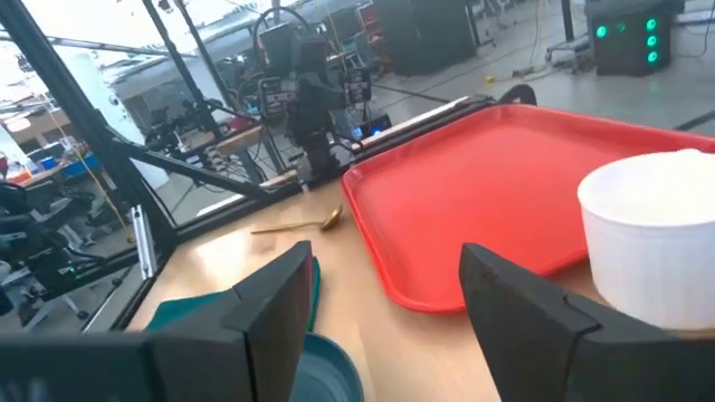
- Of pixel x=363, y=204 and the tray at x=491, y=191, which one is farther from the camera? Reply in plain English.
- Given the tray at x=491, y=191 and pixel x=363, y=204, the farther one from the lens is pixel x=363, y=204.
- Of pixel x=393, y=193 and pixel x=590, y=322, which one is farther from the camera? Reply in plain English.
- Given pixel x=590, y=322 and pixel x=393, y=193, the farther one from the lens is pixel x=393, y=193.
- Of pixel x=91, y=147 and pixel x=569, y=87, which one is farther from the camera? Reply in plain English.
- Given pixel x=569, y=87 and pixel x=91, y=147, the farther one from the lens is pixel x=569, y=87.
- Of pixel x=113, y=363 and pixel x=250, y=309, which one is farther from the camera? Reply in plain English.
- Given pixel x=250, y=309 and pixel x=113, y=363, the farther one from the lens is pixel x=250, y=309.
- how far is the tray at x=491, y=191 from pixel x=590, y=322 in real life
Reply in plain English.
- Straight-line distance, pixel x=590, y=322 to the tray at x=491, y=191: 17.6 in.
- Checking: how far is pixel x=250, y=309 from pixel x=91, y=147? Reply in plain English.
- The segment joining pixel x=250, y=309 and pixel x=91, y=147 has a length of 30.0 in.
- How far would I have to move to get from pixel x=393, y=193 to pixel x=569, y=87 in a straight line? Reply in plain English.
- The actual distance between pixel x=393, y=193 and pixel x=569, y=87 is close to 133.4 in.
